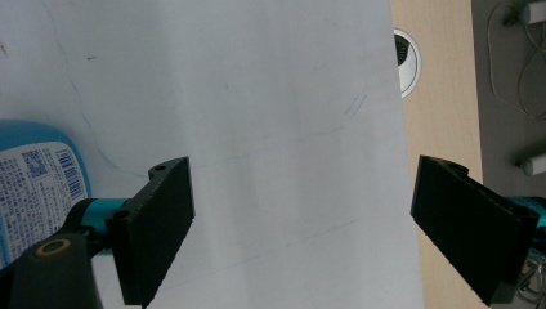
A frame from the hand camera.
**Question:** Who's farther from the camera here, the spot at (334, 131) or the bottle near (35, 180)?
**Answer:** the spot at (334, 131)

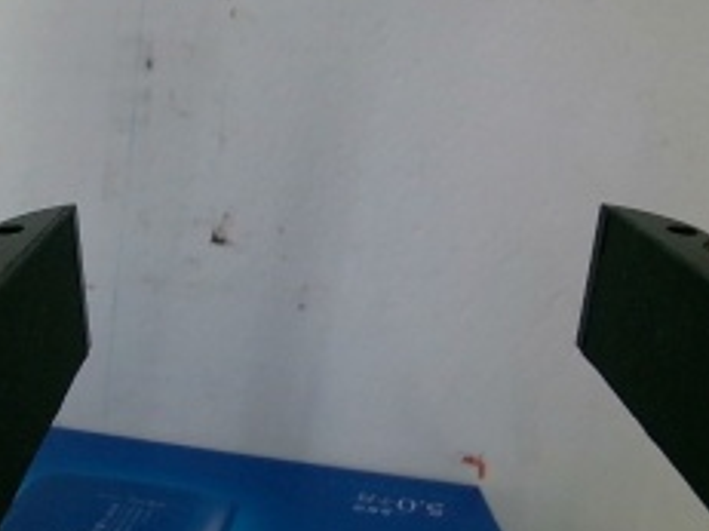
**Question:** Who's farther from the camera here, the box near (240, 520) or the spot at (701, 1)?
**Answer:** the spot at (701, 1)

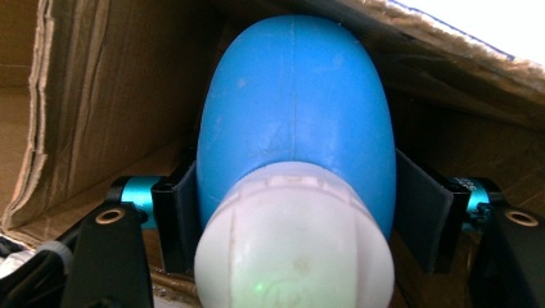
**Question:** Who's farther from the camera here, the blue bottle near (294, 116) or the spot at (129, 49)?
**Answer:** the spot at (129, 49)

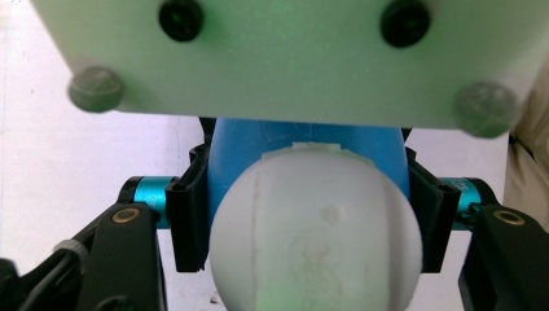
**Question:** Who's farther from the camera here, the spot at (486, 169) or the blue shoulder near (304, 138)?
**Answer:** the spot at (486, 169)

